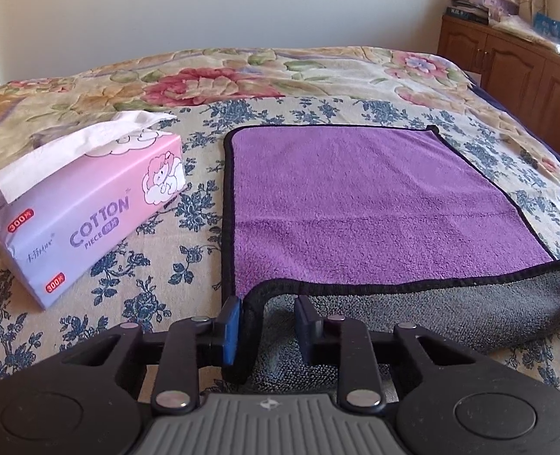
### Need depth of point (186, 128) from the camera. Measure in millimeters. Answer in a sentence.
Along the camera's viewing axis, point (186, 128) is 388 millimeters out.

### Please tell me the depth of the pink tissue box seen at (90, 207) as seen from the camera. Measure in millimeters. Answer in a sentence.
Seen from the camera, the pink tissue box seen at (90, 207) lies at a depth of 177 millimeters.

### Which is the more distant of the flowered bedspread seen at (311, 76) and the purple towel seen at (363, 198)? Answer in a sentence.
Of the flowered bedspread seen at (311, 76) and the purple towel seen at (363, 198), the camera is farther from the flowered bedspread.

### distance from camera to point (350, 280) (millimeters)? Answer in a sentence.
The estimated depth of point (350, 280) from the camera is 199 millimeters.

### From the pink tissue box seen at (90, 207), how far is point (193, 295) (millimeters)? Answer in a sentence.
The pink tissue box seen at (90, 207) and point (193, 295) are 87 millimeters apart.

